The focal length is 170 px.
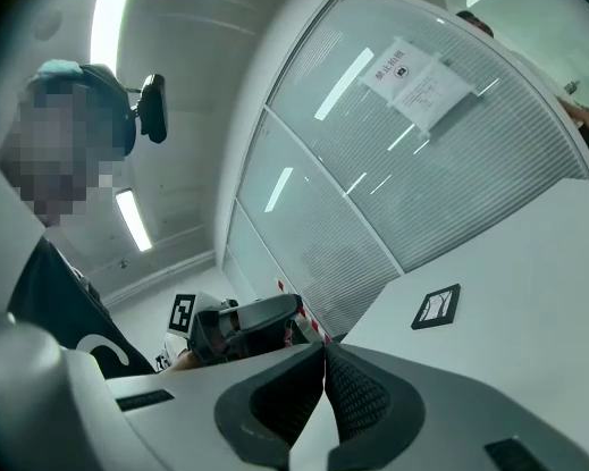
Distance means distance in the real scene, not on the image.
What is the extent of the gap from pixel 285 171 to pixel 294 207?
28.7cm

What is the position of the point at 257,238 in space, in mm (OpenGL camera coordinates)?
(-432, -36, -1996)

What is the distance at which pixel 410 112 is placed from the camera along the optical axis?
60.7 centimetres

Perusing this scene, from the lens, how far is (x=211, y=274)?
11.882 feet

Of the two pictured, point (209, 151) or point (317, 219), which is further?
point (209, 151)

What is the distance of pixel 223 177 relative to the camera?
86.70 inches

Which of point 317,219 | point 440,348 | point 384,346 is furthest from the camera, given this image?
point 317,219

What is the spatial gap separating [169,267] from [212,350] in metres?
3.632

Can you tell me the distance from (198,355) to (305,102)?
4.457 ft

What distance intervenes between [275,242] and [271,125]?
105.2cm

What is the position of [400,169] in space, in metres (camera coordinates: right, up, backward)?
(0.511, 0.345, -0.741)

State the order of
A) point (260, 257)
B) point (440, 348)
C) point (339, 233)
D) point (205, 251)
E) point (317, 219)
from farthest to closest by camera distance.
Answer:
point (205, 251) → point (260, 257) → point (317, 219) → point (339, 233) → point (440, 348)

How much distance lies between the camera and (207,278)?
11.628 ft

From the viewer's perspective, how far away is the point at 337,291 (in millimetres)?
1288

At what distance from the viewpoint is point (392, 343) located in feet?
1.161

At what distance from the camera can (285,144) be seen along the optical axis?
127.1cm

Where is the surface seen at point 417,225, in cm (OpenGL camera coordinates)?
(61.5, 6.7, -73.9)

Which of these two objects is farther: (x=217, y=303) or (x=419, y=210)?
(x=419, y=210)

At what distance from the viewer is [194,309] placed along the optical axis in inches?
7.81

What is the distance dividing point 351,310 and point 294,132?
142.4cm

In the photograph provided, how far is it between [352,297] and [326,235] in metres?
0.520

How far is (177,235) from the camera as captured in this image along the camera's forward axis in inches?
127.58

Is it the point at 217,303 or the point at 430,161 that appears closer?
the point at 217,303
